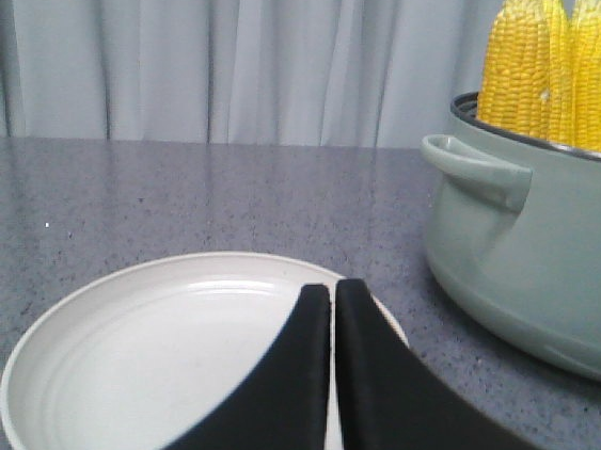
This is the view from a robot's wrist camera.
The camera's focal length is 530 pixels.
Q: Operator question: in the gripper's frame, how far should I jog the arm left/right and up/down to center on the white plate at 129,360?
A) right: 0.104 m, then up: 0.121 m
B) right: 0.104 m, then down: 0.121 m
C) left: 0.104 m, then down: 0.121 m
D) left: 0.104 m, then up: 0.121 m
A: C
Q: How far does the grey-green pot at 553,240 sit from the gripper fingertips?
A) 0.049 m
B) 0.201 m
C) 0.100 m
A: B
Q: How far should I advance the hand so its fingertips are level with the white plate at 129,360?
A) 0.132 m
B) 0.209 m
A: A
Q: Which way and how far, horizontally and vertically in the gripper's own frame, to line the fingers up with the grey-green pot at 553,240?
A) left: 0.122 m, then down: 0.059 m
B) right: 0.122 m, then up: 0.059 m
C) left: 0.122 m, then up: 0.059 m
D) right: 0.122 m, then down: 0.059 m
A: D
